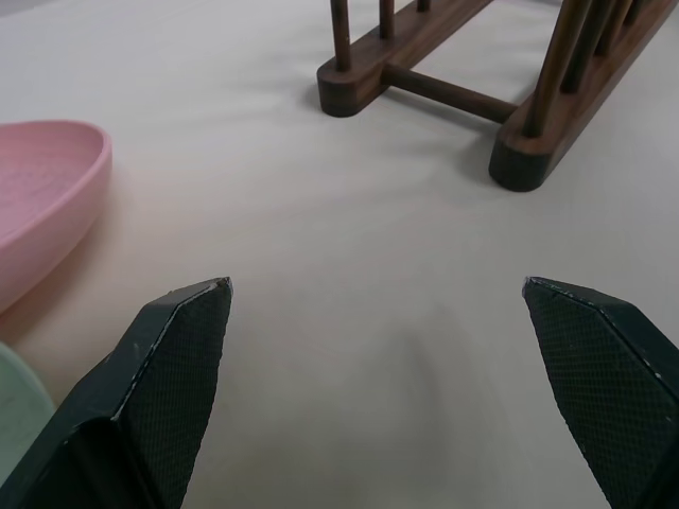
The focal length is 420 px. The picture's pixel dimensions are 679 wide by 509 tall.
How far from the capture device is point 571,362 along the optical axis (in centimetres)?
8.2

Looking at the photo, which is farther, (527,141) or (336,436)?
(527,141)

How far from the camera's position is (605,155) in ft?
0.567

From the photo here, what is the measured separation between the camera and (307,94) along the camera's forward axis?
21.9 centimetres

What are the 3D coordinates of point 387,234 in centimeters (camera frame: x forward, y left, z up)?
(15.4, -1.8, 0.8)

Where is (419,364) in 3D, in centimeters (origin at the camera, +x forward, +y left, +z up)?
(12.1, -2.3, -3.1)

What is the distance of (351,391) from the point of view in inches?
4.59

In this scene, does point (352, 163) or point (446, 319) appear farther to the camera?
point (352, 163)

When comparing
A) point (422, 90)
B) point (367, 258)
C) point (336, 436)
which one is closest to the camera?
point (336, 436)

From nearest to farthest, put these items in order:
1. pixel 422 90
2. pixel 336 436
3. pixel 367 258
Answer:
pixel 336 436 < pixel 367 258 < pixel 422 90

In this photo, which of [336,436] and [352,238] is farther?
[352,238]

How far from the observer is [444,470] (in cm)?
10.2

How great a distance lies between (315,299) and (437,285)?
4.0 cm

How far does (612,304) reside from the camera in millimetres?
75

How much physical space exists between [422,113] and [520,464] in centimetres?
15.8

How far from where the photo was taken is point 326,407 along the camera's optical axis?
0.113 metres

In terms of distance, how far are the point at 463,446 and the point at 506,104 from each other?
144 millimetres

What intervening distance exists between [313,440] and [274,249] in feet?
0.229

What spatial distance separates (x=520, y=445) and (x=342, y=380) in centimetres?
4.8

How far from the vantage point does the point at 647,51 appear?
0.736 feet

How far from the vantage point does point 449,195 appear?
0.166 m

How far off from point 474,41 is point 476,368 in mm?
210

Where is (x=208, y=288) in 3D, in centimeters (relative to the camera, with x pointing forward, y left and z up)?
(8.9, 2.8, -0.7)
